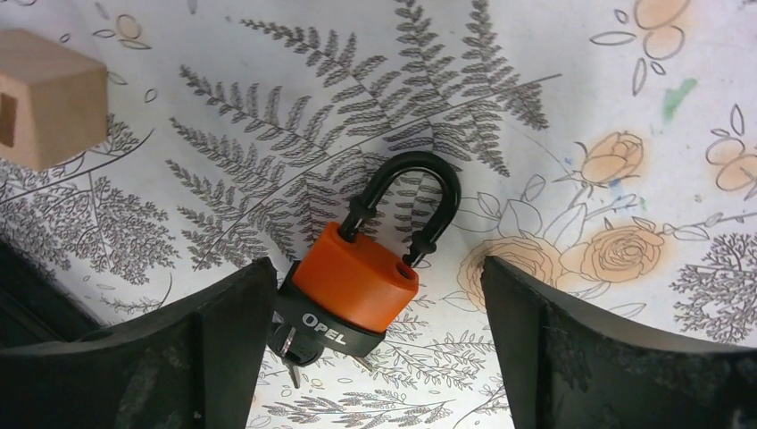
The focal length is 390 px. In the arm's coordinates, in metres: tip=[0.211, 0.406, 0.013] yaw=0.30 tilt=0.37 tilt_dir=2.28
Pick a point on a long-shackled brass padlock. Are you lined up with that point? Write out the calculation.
Long-shackled brass padlock: pixel (348, 290)
Going straight down, the gripper lands at: (380, 266)
Gap right in the picture ≈ -0.009 m
Gap up in the picture ≈ -0.001 m
Picture right, in the arm's axes = (cos(yaw), sin(yaw)) = (cos(0.30), sin(0.30)) = (0.955, 0.296)
Picture up, in the arm's axes = (-sin(yaw), cos(yaw)) = (-0.296, 0.955)
Move = gap right · picture right + gap up · picture up = -0.009 · (0.955, 0.296) + (-0.001) · (-0.296, 0.955) = (-0.008, -0.004) m
Goal = tip + move = (0.211, 0.406) + (-0.008, -0.004) = (0.203, 0.402) m
Length of the move = √((-0.008)² + (-0.004)²) = 0.009 m
Lined up (within 0.02 m)? 0.009 < 0.02, so yes
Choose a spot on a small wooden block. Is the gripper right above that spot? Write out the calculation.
Small wooden block: pixel (54, 80)
Going straight down, the gripper lands at: (380, 266)
Gap right in the picture ≈ -0.095 m
Gap up in the picture ≈ 0.070 m
Picture right, in the arm's axes = (cos(yaw), sin(yaw)) = (cos(0.30), sin(0.30)) = (0.955, 0.296)
Picture up, in the arm's axes = (-sin(yaw), cos(yaw)) = (-0.296, 0.955)
Move = gap right · picture right + gap up · picture up = -0.095 · (0.955, 0.296) + 0.070 · (-0.296, 0.955) = (-0.111, 0.039) m
Goal = tip + move = (0.211, 0.406) + (-0.111, 0.039) = (0.100, 0.445) m
Length of the move = √((-0.111)² + 0.039²) = 0.118 m
Lined up (within 0.02 m)? 0.118 ≥ 0.02, so no
